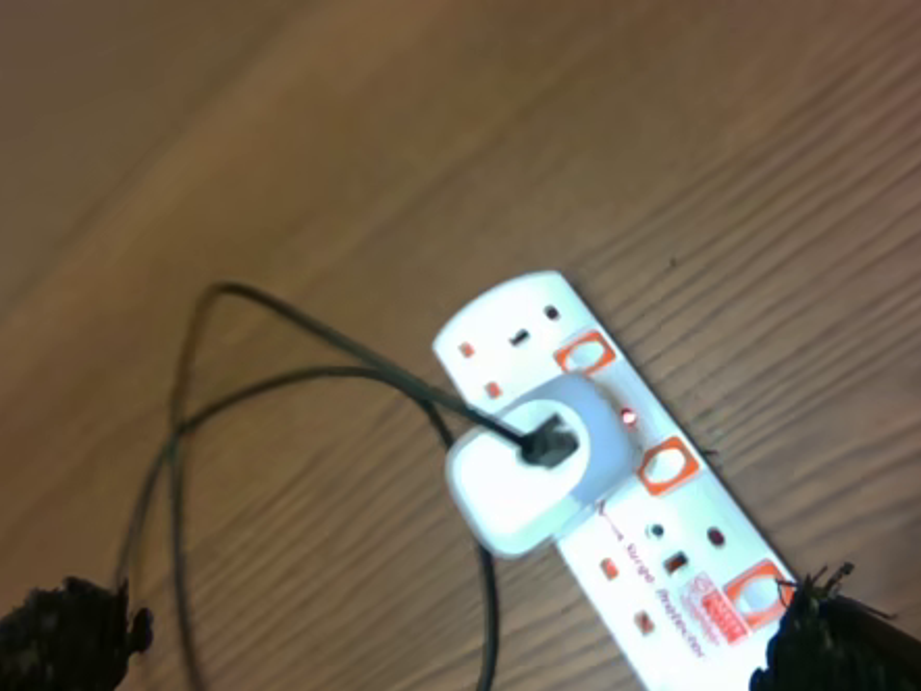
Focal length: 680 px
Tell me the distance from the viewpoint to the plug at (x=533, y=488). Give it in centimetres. 23.9cm.
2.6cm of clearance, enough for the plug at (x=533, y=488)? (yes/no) No.
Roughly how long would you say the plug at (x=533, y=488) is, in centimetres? 6.8cm.
